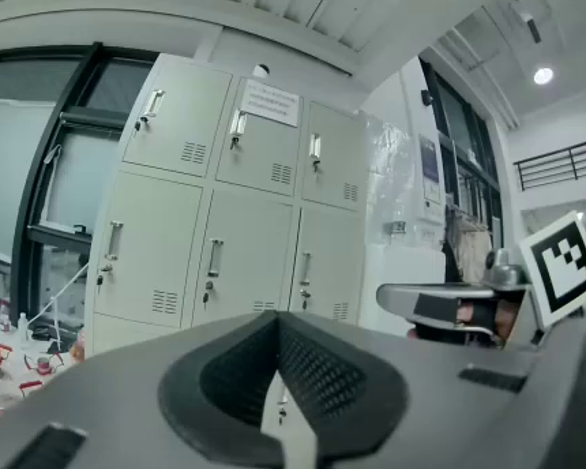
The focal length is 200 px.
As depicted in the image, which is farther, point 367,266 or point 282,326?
point 367,266

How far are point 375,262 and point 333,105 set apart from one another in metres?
0.67

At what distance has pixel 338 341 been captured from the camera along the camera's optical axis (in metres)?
0.08

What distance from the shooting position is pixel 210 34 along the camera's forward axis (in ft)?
3.17

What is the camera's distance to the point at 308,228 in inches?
27.59

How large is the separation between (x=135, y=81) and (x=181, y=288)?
68.01 inches

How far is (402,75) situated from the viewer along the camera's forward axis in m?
1.80

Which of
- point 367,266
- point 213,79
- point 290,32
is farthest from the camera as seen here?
point 290,32

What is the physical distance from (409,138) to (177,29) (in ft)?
5.81

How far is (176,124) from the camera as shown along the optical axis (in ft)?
1.73

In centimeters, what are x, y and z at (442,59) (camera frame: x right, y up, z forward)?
(283.7, 308.2, 255.2)

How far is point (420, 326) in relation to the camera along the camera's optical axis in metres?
0.19

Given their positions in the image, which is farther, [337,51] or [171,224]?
[337,51]

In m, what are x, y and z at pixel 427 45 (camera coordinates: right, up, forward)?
(0.968, 1.258, 0.948)

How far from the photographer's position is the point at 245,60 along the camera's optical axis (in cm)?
110.2

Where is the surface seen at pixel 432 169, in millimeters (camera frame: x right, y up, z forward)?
(1400, 608, 1793)

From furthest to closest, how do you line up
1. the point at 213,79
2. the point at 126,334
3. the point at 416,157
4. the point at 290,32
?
the point at 416,157 > the point at 290,32 > the point at 213,79 > the point at 126,334

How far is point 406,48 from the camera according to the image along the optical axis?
102.4 cm

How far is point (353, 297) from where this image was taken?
30.22 inches

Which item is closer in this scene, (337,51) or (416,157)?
(337,51)

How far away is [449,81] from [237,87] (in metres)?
4.84

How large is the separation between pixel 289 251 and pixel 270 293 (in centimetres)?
14.7

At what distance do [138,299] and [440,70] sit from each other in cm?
520.8
